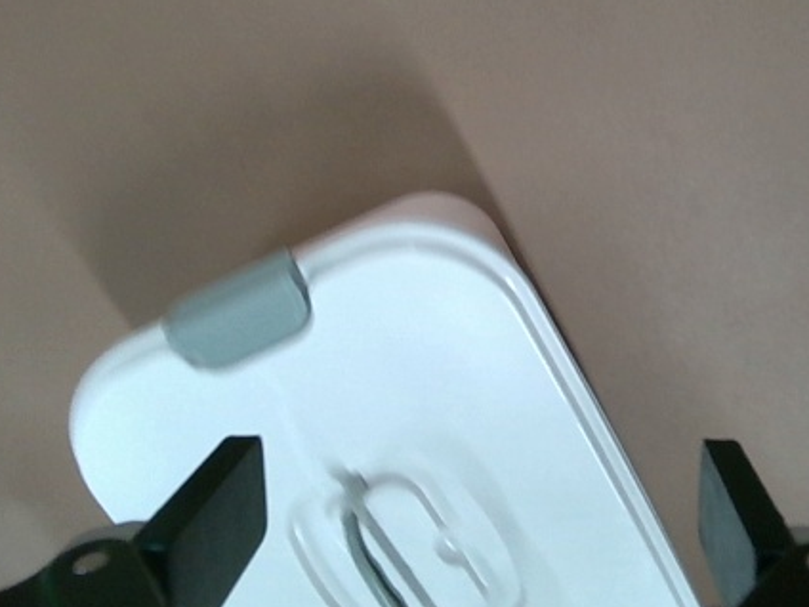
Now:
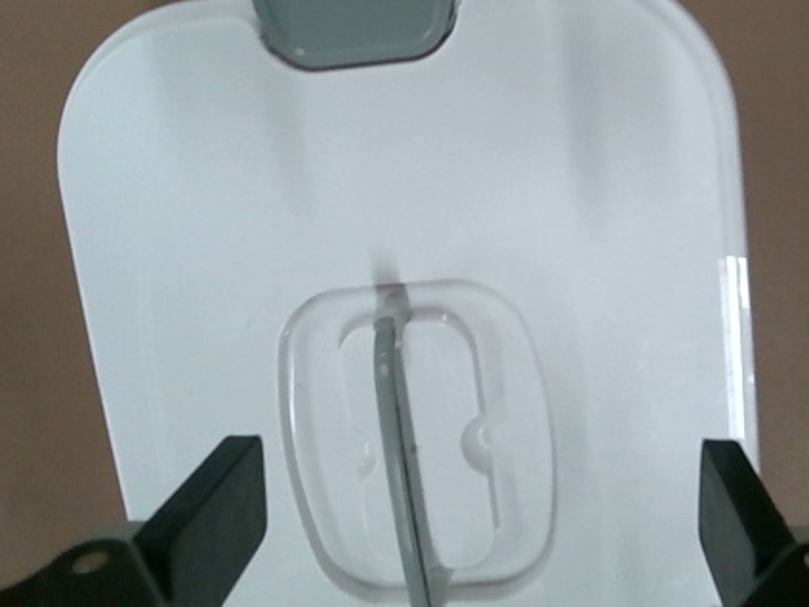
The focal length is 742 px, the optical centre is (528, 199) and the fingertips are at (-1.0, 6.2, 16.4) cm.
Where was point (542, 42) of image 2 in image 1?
[381, 300]
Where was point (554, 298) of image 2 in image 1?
[459, 447]
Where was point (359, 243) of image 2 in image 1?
[312, 457]
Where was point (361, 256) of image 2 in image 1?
[316, 464]
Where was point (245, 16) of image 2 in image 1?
[170, 353]
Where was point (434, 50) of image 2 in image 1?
[306, 329]
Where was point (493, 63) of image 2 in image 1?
[354, 326]
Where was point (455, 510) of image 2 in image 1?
[450, 592]
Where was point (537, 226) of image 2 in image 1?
[428, 409]
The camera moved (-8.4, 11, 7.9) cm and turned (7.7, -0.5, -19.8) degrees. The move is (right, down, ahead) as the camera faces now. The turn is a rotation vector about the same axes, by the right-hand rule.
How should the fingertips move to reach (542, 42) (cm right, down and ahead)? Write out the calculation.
In image 1: (381, 300)
Lens distortion: small
Corrected for the turn = (381, 300) rotated by (-7.7, 0.5, 19.8) degrees = (341, 345)
Shift in y = 345 - 42 = 303 px
Pixels from centre = 345 - 199 = 146 px
Depth = (focal length * move down - pixels from centre * move ahead) / shift = (742 * 11 - 146 * 7.9) / 303 = (8162 - 1153.4) / 303 = 7008.6 / 303 = 23.1 cm
Right of the camera = (x - centre x) * depth / focal length = (542 - 528) * 23.1 / 742 = 0.4 cm
Down from the camera = (y - centre y) * depth / focal length = (42 - 199) * 23.1 / 742 = -4.9 cm
Offset = (right, down, depth) - fingertips = (0.4, -4.9, 23.1) - (-1.0, 6.2, 16.4) = (1.4, -11.1, 6.7) cm
If I closed now, would that point be between the fingertips? no
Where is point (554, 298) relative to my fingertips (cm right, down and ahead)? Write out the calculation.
In image 1: (459, 447)
Lens distortion: small
Corrected for the turn = (459, 447) rotated by (-7.7, 0.5, 19.8) degrees = (360, 521)
Shift in y = 521 - 298 = 223 px
Pixels from centre = 521 - 199 = 322 px
Depth = (focal length * move down - pixels from centre * move ahead) / shift = (742 * 11 - 322 * 7.9) / 223 = (8162 - 2543.8) / 223 = 5618.2 / 223 = 25.2 cm
Right of the camera = (x - centre x) * depth / focal length = (554 - 528) * 25.2 / 742 = 0.9 cm
Down from the camera = (y - centre y) * depth / focal length = (298 - 199) * 25.2 / 742 = 3.4 cm
Offset = (right, down, depth) - fingertips = (0.9, 3.4, 25.2) - (-1.0, 6.2, 16.4) = (1.9, -2.8, 8.8) cm
If I closed now, would that point be between the fingertips? no
